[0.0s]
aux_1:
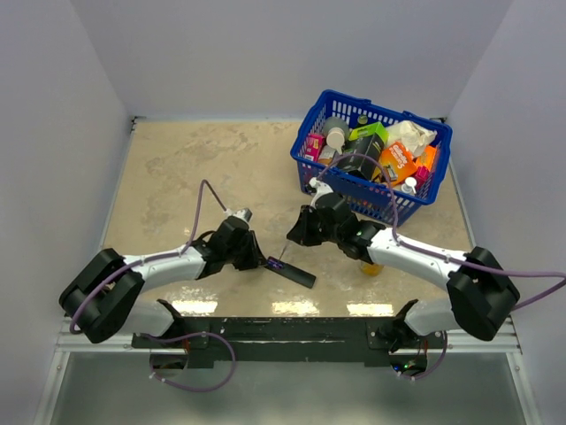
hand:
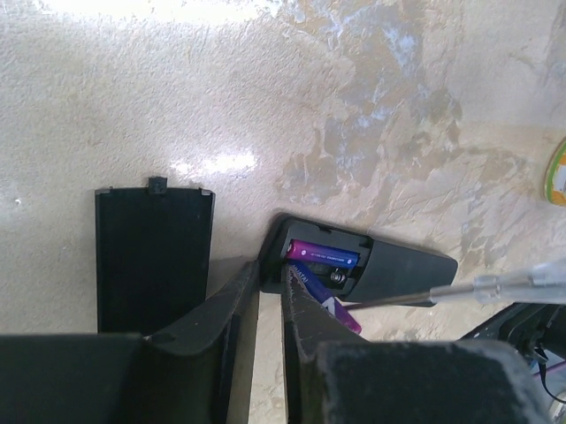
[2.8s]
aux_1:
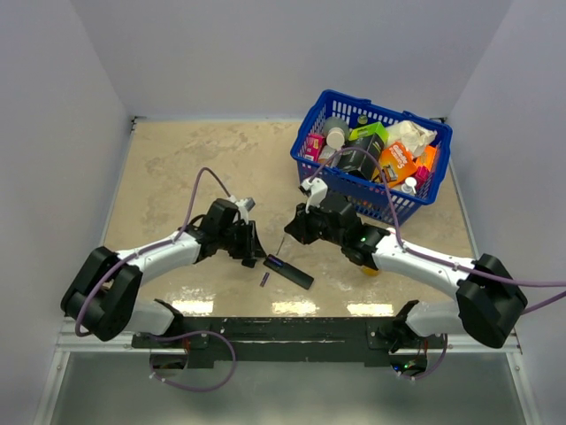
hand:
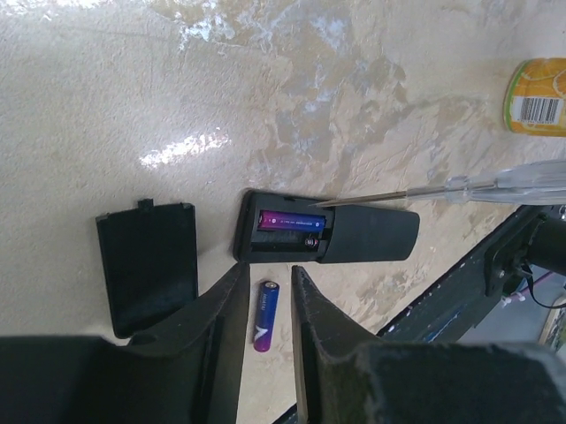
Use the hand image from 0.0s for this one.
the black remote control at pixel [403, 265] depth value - 19.8 cm
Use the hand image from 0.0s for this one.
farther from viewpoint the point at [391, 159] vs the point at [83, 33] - The point at [391, 159]
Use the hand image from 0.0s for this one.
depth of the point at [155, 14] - 10.2 cm
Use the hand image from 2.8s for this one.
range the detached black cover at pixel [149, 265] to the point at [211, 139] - 6.1 cm
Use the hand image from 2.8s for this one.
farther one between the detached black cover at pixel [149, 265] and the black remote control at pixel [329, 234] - The black remote control
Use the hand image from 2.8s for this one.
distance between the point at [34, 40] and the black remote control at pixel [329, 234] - 15.5 cm
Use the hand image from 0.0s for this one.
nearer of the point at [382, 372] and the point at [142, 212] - The point at [382, 372]
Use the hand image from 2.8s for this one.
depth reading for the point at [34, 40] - 10.6 cm
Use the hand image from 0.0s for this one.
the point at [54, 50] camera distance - 9.2 cm
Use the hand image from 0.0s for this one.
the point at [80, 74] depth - 9.7 cm
